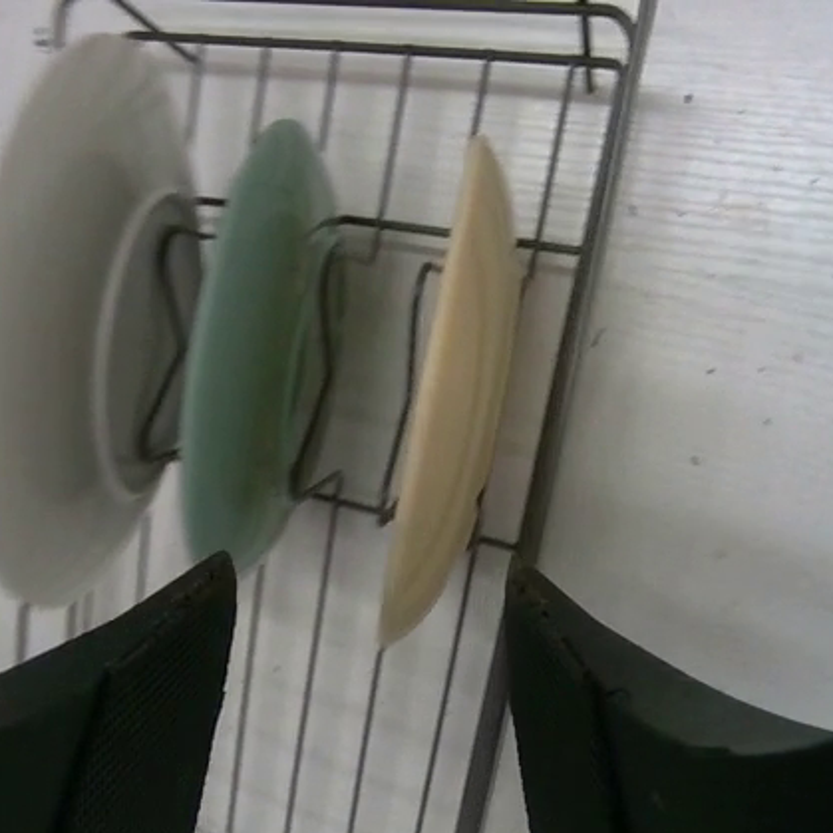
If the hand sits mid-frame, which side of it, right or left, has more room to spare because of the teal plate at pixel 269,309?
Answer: right
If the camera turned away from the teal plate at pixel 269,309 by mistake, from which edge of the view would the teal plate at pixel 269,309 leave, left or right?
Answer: left
